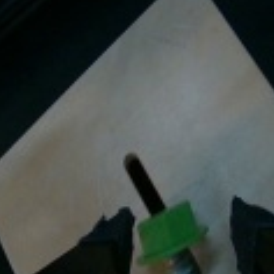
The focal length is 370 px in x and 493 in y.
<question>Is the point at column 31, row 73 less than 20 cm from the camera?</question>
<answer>no</answer>
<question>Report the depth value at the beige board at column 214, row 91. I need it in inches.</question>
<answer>10.7 in</answer>
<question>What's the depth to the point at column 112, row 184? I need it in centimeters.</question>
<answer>26.7 cm</answer>
